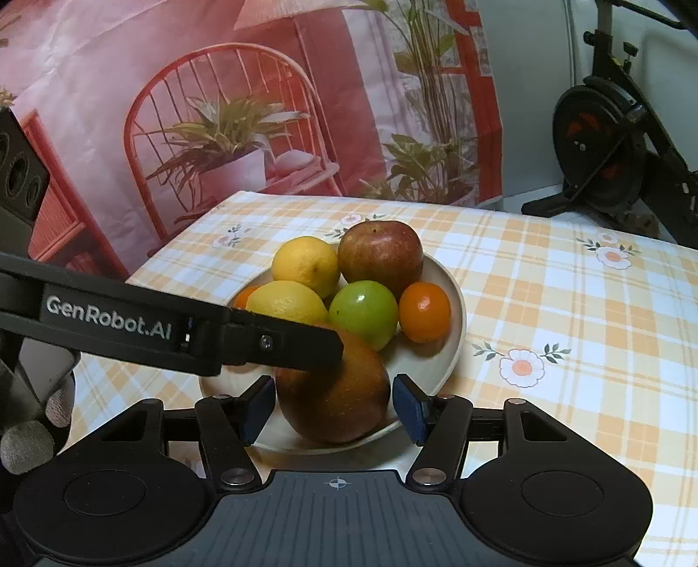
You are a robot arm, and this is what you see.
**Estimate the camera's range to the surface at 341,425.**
About 5.7 inches.

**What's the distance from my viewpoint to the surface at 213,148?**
About 22.4 inches.

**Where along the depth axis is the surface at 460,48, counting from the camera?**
About 22.6 inches.

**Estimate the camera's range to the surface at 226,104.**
About 20.7 inches.

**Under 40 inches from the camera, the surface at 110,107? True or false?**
True.

